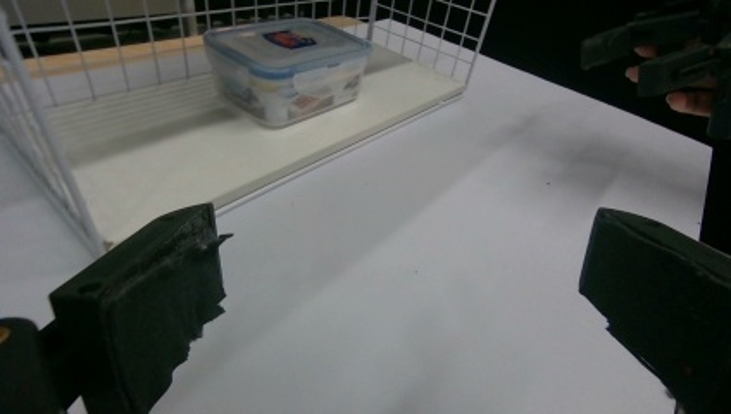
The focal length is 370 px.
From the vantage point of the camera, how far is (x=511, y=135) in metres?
0.387

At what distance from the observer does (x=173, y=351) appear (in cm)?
7.1

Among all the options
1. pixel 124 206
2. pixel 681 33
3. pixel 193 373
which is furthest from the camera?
pixel 681 33

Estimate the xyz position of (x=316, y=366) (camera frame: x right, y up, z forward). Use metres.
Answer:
(-0.022, -0.074, 0.173)

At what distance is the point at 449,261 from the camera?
0.779ft

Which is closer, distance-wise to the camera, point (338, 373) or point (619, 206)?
point (338, 373)

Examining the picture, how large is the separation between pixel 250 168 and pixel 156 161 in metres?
0.060

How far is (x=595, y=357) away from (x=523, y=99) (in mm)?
349

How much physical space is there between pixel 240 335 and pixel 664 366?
162mm

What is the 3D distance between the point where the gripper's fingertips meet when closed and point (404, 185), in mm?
181

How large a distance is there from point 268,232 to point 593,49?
31.2 centimetres

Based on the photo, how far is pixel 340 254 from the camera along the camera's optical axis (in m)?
0.228

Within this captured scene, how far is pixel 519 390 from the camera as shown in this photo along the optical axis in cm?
17.9

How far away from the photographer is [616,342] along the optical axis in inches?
8.22

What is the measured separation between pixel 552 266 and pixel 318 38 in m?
0.256

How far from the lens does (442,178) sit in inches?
12.11

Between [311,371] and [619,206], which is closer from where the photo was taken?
[311,371]

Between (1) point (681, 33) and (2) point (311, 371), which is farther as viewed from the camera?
(1) point (681, 33)

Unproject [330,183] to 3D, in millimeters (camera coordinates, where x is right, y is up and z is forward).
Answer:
(-25, 17, 279)

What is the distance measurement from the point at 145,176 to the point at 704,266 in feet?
0.844

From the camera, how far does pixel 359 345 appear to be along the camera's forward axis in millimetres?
184

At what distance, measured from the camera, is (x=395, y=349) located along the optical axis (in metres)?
0.186

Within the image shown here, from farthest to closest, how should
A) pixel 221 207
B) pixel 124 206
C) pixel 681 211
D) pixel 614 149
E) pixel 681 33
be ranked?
pixel 614 149 > pixel 681 211 > pixel 681 33 > pixel 221 207 > pixel 124 206

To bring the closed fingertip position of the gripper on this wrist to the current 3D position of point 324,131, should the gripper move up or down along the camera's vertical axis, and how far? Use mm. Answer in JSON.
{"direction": "up", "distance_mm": 68}

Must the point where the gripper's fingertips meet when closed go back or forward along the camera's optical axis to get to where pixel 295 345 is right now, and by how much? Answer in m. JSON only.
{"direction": "forward", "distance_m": 0.066}

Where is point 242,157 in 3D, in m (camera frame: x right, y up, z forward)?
(-0.085, 0.034, 0.261)

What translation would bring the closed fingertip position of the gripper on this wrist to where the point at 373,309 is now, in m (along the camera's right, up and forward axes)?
(-0.006, -0.049, 0.089)
